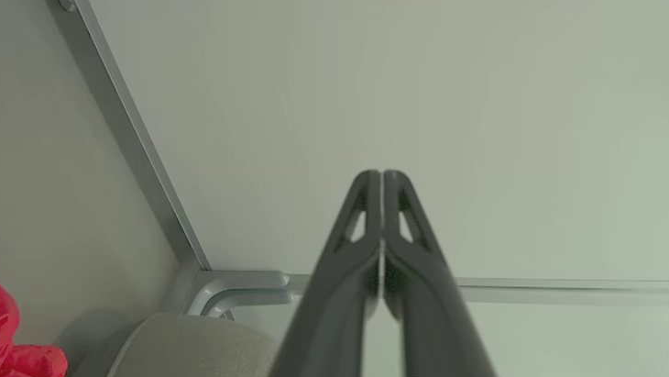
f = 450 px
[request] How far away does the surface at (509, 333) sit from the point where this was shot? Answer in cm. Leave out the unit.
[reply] 96.2
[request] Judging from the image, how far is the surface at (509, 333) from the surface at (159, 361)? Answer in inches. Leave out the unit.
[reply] 27.8
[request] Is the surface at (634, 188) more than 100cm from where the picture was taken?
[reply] No.
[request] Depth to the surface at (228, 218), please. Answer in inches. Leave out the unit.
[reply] 33.6
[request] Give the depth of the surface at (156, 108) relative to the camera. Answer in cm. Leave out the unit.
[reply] 70.4
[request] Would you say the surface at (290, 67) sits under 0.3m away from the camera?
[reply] No.
